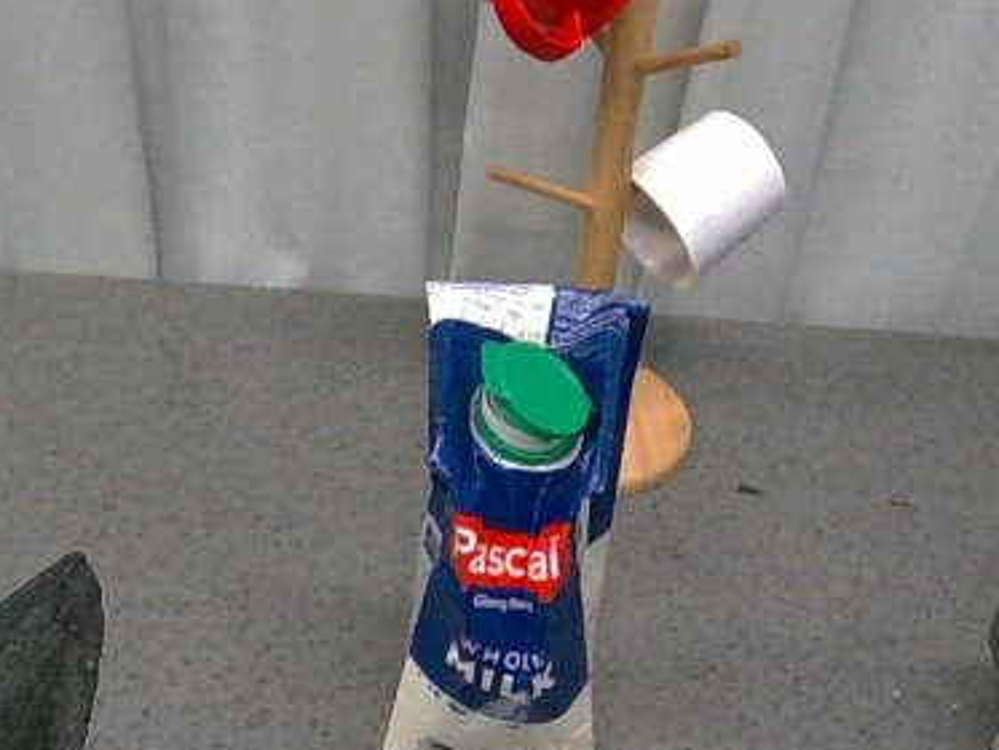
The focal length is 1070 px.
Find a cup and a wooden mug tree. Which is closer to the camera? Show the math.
Cup: pixel (705, 183), depth ~ 51.4 cm
Wooden mug tree: pixel (660, 435), depth ~ 58.2 cm
Comparison: 51.4 < 58.2
Closer: cup
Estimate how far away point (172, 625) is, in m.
0.462
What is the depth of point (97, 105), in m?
0.656
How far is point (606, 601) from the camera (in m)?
0.491
